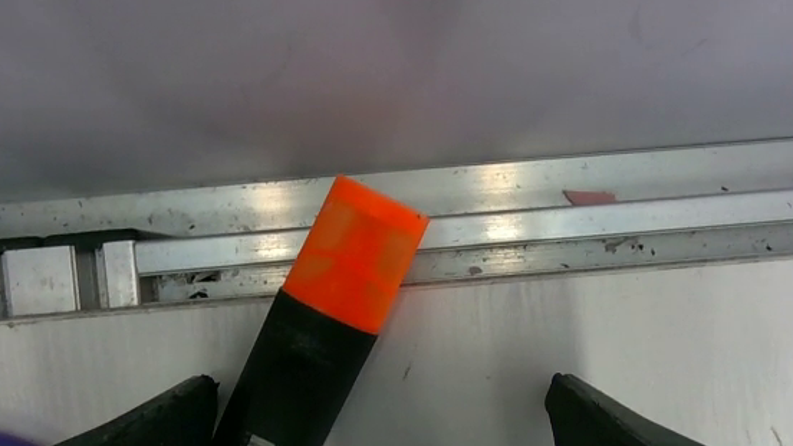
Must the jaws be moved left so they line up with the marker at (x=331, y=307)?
Yes.
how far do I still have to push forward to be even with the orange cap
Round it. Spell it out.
Two centimetres.
